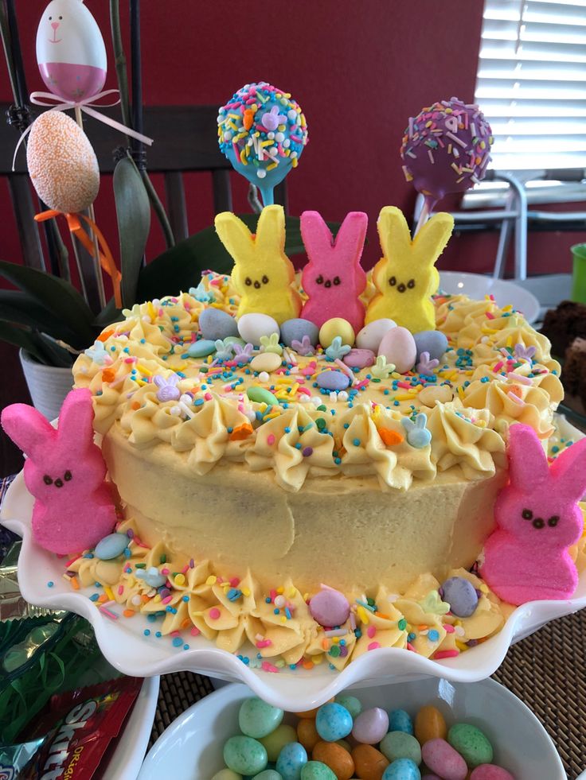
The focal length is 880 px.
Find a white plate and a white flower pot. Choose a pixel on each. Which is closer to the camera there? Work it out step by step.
White plate: at (491, 289), depth ≈ 71.7 cm
White flower pot: at (46, 385), depth ≈ 57.3 cm
Compare the depths: 57.3 < 71.7
Answer: white flower pot
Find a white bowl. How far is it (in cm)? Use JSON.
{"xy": [454, 700], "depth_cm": 42.2}
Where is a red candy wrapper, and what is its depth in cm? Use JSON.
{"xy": [80, 730], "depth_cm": 38.5}
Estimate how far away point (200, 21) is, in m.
0.845
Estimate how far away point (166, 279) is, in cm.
60.9
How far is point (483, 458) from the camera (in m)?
0.401
